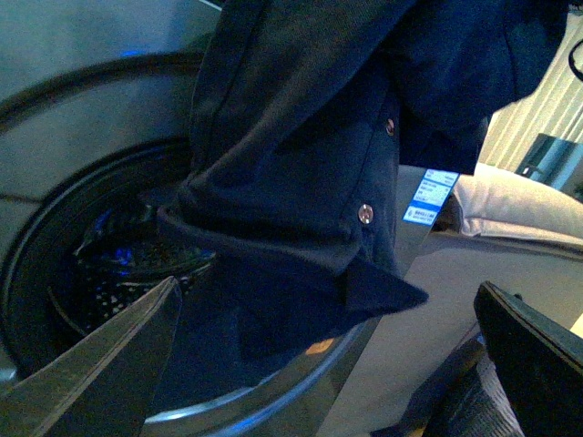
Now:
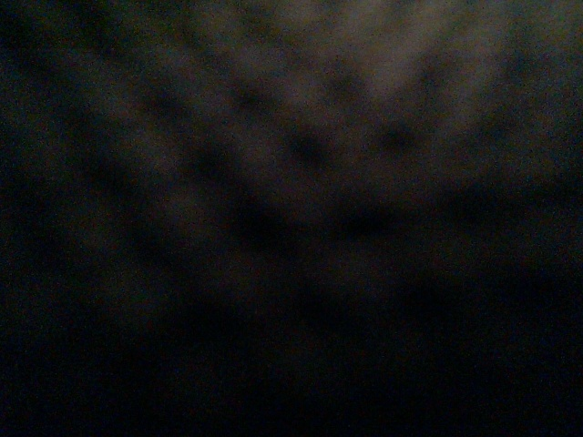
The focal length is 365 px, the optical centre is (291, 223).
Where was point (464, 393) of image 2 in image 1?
on the gripper
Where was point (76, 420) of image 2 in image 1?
on the gripper
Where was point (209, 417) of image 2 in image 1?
on the gripper
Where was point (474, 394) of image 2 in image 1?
on the gripper
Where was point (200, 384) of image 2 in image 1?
on the gripper
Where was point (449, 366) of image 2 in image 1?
on the gripper
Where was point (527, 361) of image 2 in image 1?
on the gripper
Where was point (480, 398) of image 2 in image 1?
on the gripper
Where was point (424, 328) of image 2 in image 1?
on the gripper
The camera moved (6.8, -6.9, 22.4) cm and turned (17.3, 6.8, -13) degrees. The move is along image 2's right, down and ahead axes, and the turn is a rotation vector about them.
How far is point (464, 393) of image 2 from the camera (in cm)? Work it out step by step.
Match in image 1: it moves with the camera, so can't triangulate
Estimated depth ~ 4.2 cm
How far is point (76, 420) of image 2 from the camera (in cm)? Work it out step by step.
Match in image 1: it moves with the camera, so can't triangulate
Estimated depth ~ 3.5 cm
